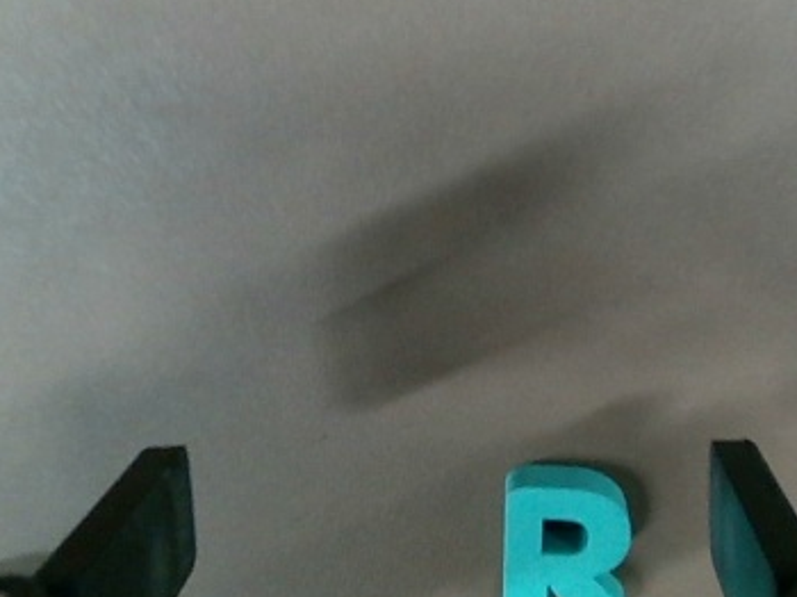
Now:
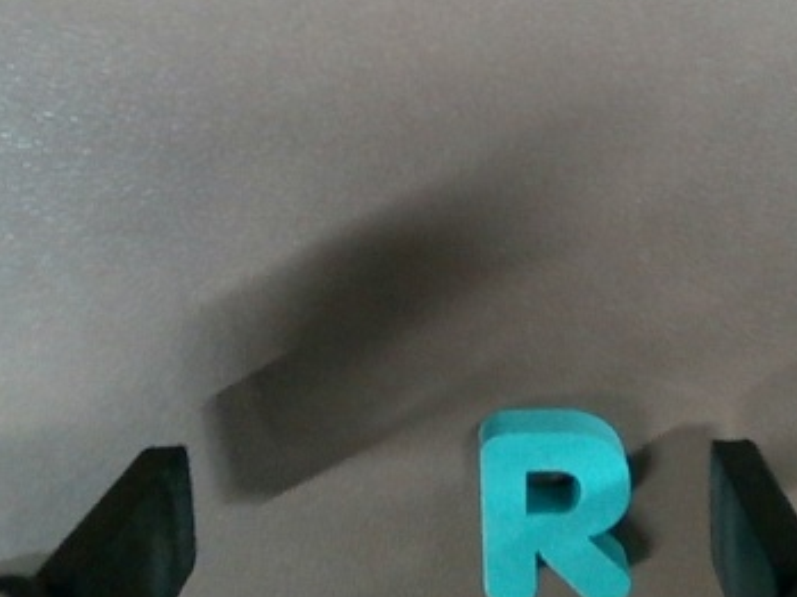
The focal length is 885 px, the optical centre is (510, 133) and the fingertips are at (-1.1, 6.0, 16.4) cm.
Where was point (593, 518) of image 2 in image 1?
[597, 561]
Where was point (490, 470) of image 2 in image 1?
[513, 514]
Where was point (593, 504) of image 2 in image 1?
[598, 549]
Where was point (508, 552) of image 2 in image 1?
[524, 584]
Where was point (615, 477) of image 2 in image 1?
[618, 528]
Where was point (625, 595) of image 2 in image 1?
out of view
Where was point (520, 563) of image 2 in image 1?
[534, 595]
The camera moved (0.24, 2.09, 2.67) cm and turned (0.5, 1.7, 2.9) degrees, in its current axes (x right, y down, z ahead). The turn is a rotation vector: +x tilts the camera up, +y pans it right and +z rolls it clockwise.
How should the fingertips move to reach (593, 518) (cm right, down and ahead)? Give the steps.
Match in image 1: (597, 561)
Lens distortion: small
Without the rotation = (597, 561) rotated by (-0.5, -1.7, -2.9) degrees = (593, 565)
Disparity in y = 565 − 518 = 47 px
Pixels from centre = 565 − 133 = 432 px
Depth = (focal length × move down − pixels from centre × move ahead) ÷ disparity = (885 × 2.09 − 432 × 2.67) ÷ 47 = (1849.65 − 1153.44) ÷ 47 = 696.21 ÷ 47 = 14.8 cm
Right of the camera = (x − centre x) × depth ÷ focal length = (593 − 510) × 14.8 ÷ 885 = 1.4 cm
Down from the camera = (y − centre y) × depth ÷ focal length = (518 − 133) × 14.8 ÷ 885 = 6.4 cm
From the fingertips = (right, down, depth) − fingertips = (1.4, 6.4, 14.8) − (-1.1, 6.0, 16.4) = (2.5, 0.4, -1.6) cm
Would closing now pinch that exact spot? maybe
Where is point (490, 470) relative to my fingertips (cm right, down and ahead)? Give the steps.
Match in image 1: (513, 514)
Lens distortion: small
Without the rotation = (513, 514) rotated by (-0.5, -1.7, -2.9) degrees = (506, 523)
Disparity in y = 523 − 470 = 53 px
Pixels from centre = 523 − 133 = 390 px
Depth = (focal length × move down − pixels from centre × move ahead) ÷ disparity = (885 × 2.09 − 390 × 2.67) ÷ 53 = (1849.65 − 1041.3) ÷ 53 = 808.35 ÷ 53 = 15.3 cm
Right of the camera = (x − centre x) × depth ÷ focal length = (490 − 510) × 15.3 ÷ 885 = -0.3 cm
Down from the camera = (y − centre y) × depth ÷ focal length = (470 − 133) × 15.3 ÷ 885 = 5.8 cm
From the fingertips = (right, down, depth) − fingertips = (-0.3, 5.8, 15.3) − (-1.1, 6.0, 16.4) = (0.8, -0.2, -1.1) cm
Would closing now pinch that exact spot? yes
